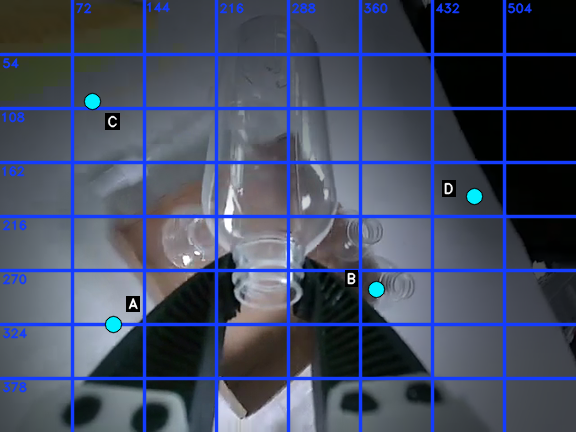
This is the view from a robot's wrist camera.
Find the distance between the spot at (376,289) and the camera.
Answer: ~278 mm
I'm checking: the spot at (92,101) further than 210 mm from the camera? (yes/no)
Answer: yes
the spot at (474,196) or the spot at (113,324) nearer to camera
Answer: the spot at (113,324)
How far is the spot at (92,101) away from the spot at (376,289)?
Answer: ~250 mm
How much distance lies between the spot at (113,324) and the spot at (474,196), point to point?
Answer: ~367 mm
